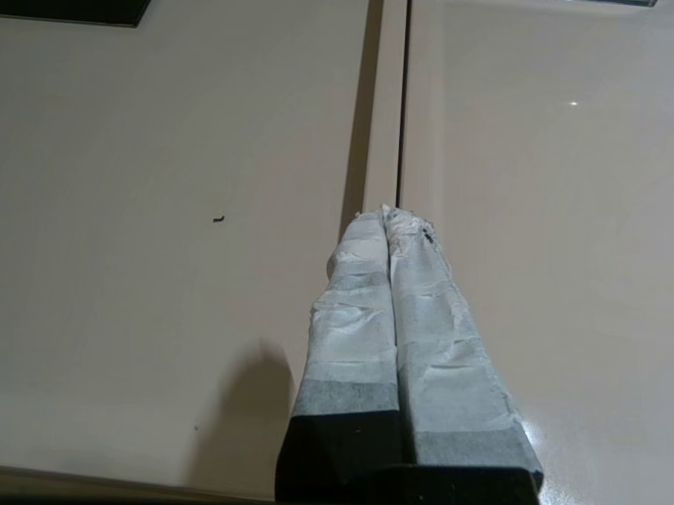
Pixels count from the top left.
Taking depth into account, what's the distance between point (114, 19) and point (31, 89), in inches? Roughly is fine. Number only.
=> 3
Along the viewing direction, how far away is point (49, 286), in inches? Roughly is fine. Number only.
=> 11
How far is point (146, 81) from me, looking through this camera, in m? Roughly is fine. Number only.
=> 0.35
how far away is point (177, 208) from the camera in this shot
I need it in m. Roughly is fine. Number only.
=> 0.30
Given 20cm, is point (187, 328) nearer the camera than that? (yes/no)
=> No
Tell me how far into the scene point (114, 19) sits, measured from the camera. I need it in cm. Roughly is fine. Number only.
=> 38
